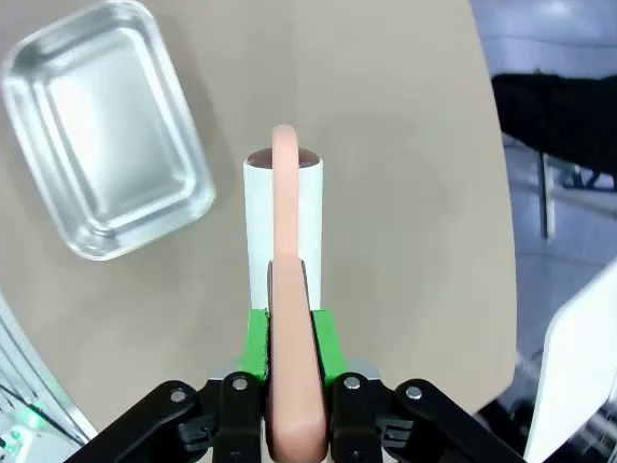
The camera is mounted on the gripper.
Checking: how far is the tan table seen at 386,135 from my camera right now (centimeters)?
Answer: Depth: 39.1 cm.
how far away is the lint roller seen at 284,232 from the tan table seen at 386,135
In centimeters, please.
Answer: I get 26.3 cm.
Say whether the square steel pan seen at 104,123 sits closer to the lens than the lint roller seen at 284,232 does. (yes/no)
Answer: no
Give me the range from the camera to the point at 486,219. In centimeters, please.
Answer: 46.9 cm or so.
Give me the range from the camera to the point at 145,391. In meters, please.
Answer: 0.377 m from the camera.
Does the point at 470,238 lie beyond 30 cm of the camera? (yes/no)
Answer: yes
